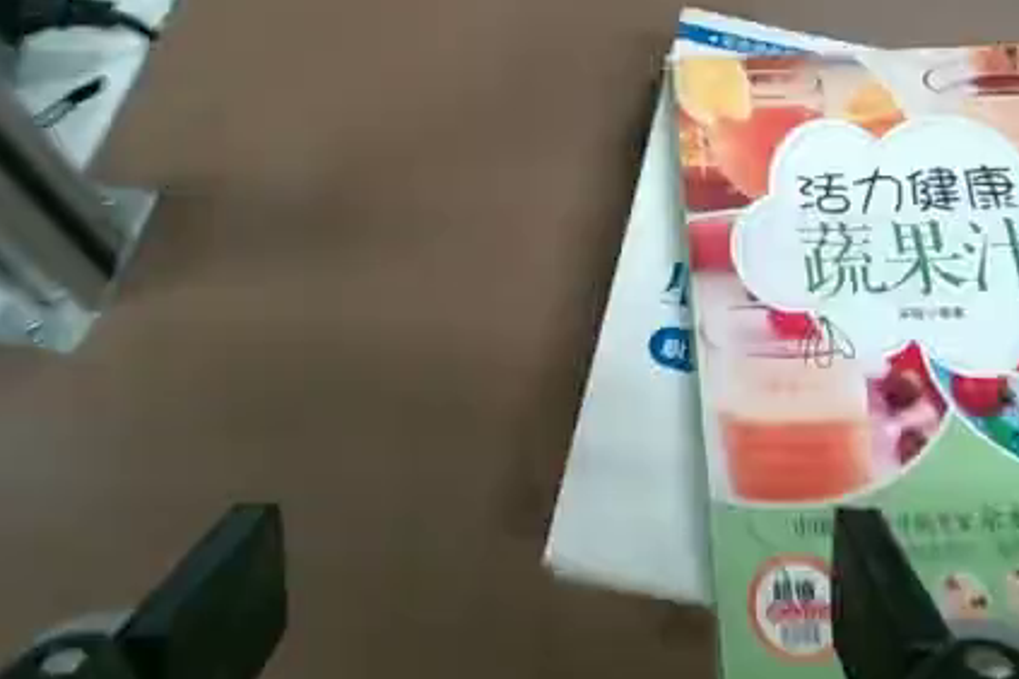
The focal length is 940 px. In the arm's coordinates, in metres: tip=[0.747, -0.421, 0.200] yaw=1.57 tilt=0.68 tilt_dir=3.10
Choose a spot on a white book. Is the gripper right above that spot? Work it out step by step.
White book: at (629, 405)
Spot straight below the gripper: (584, 658)
Offset right in the picture ≈ 0.015 m
Offset up in the picture ≈ 0.077 m
Picture right, in the arm's axes = (cos(yaw), sin(yaw)) = (cos(1.57), sin(1.57)) = (0.001, 1.000)
Picture up, in the arm's axes = (-sin(yaw), cos(yaw)) = (-1.000, 0.001)
Move = offset right × picture right + offset up × picture up = 0.015 × (0.001, 1.000) + 0.077 × (-1.000, 0.001) = (-0.077, 0.015) m
Goal = tip + move = (0.747, -0.421) + (-0.077, 0.015) = (0.670, -0.406) m
Distance to move = √((-0.077)² + 0.015²) = 0.078 m
Lined up (within 0.02 m)? 0.078 ≥ 0.02, so no
